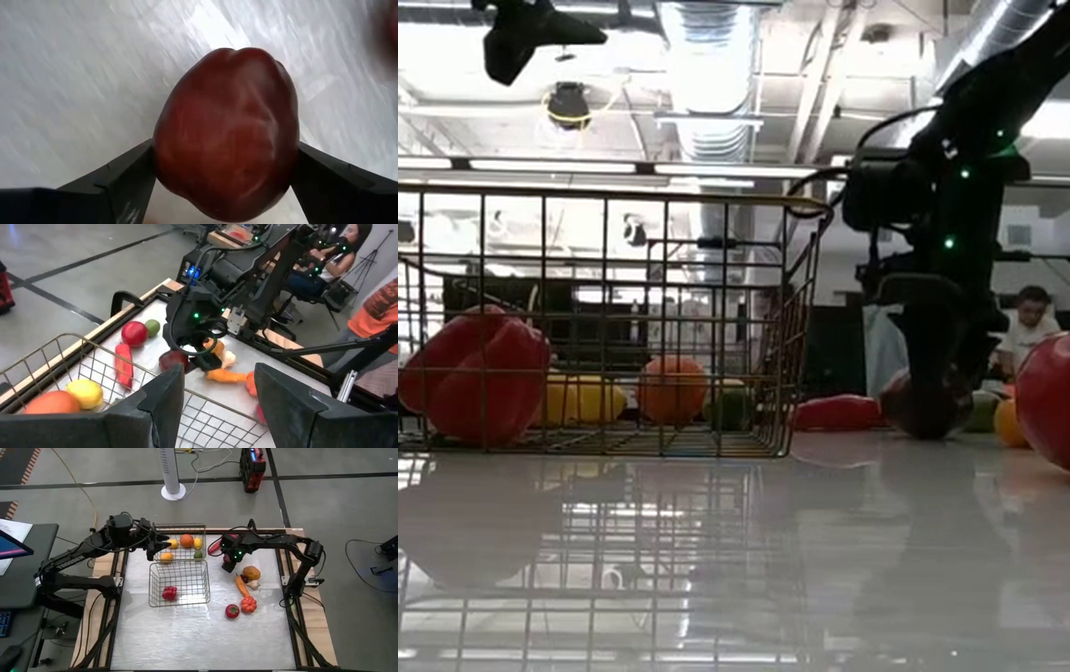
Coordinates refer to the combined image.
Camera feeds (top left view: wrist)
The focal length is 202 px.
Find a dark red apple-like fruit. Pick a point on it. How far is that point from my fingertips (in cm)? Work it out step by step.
Where the fingertips would meet: pixel (219, 147), depth ≈ 10.9 cm
Dark red apple-like fruit: pixel (227, 130), depth ≈ 7.7 cm
Forward = object depth - fingertip depth = 7.7 - 10.9 = -3.2 cm
Right of the fingertips ≈ 0.0 cm
Down from the fingertips ≈ -1.2 cm
Total distance = √(forward² + right² + down²) = √((-3.2)² + 0.0² + (-1.2)²) = 3.4 cm
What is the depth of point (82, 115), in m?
0.14
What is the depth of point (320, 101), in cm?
13.5
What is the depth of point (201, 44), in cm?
13.0
